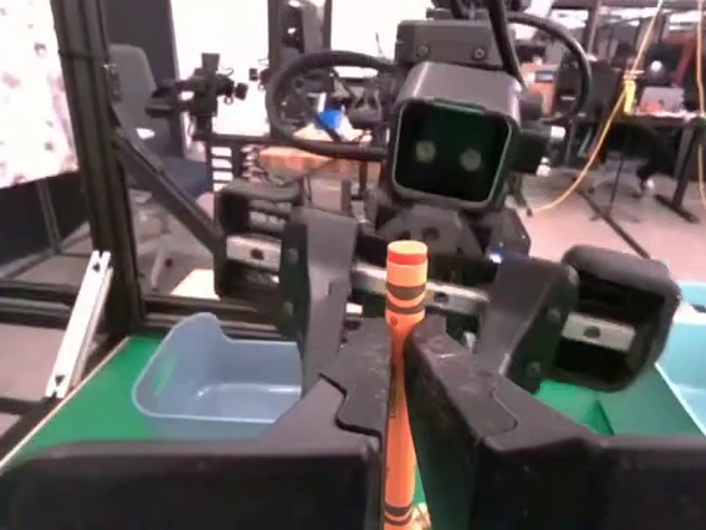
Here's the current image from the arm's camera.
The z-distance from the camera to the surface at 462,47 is 22 cm.
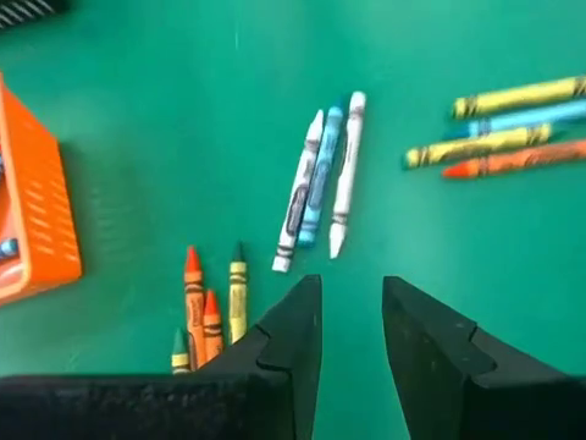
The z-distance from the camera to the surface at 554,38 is 22 cm.
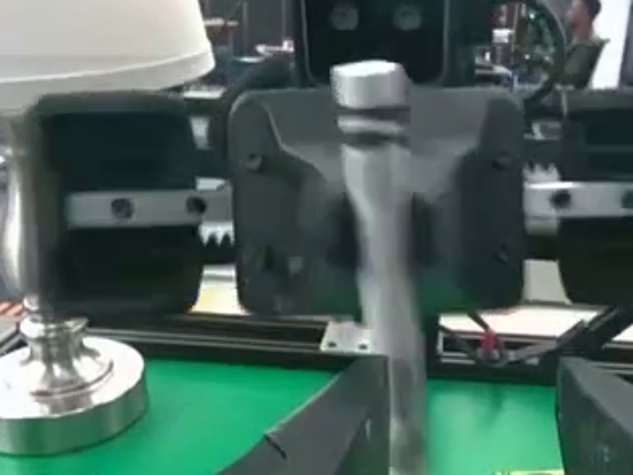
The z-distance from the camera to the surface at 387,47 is 20 cm.
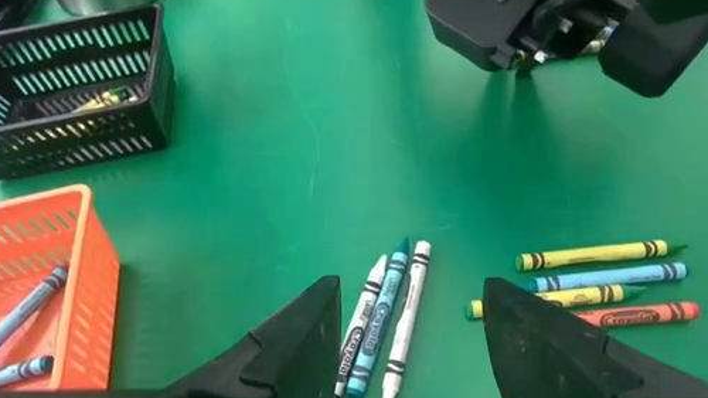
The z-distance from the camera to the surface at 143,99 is 29 cm.
